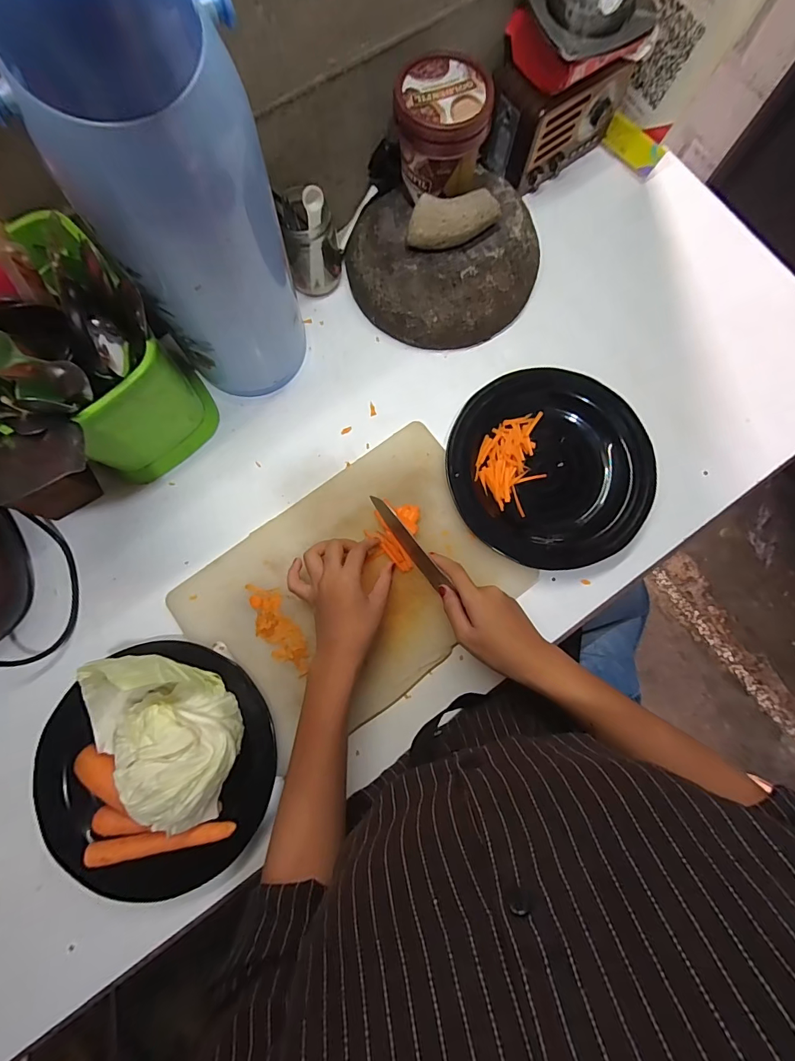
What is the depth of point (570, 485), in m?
0.47
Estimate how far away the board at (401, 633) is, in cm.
46.6
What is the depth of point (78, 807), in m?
0.34
